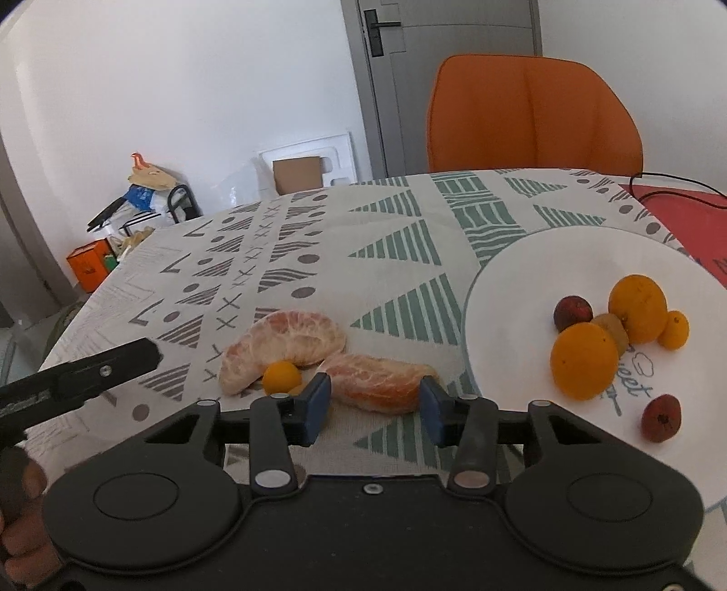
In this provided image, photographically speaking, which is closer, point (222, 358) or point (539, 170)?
point (222, 358)

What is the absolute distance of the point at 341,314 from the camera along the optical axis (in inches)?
9.24

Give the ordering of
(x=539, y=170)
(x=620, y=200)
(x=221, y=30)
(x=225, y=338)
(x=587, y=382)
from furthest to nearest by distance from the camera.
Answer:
(x=221, y=30)
(x=539, y=170)
(x=620, y=200)
(x=225, y=338)
(x=587, y=382)

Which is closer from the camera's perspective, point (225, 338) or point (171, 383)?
point (171, 383)

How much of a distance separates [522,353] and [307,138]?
1.580 meters

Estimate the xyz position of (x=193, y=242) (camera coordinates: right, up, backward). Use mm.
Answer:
(-229, 74, -384)

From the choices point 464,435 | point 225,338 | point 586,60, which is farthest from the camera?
point 586,60

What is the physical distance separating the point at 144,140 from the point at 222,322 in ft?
6.041

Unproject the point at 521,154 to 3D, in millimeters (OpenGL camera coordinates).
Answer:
(296, 292, -588)

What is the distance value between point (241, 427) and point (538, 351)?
157mm

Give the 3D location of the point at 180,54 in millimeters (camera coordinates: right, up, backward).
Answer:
(-942, 1200, -1120)

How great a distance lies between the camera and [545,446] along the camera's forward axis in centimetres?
6.4

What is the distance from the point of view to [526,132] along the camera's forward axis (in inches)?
22.66

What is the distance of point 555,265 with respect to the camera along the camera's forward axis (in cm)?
20.4

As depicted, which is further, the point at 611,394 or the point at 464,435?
the point at 611,394

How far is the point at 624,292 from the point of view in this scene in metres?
0.159

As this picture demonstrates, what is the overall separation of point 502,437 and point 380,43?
5.171ft

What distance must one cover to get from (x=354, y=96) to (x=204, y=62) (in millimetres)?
768

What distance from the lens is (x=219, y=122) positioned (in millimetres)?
1390

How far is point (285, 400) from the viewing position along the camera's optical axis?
97 mm

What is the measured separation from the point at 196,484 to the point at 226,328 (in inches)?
8.27

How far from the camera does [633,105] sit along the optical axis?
681 millimetres

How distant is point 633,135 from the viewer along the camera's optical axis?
474 millimetres
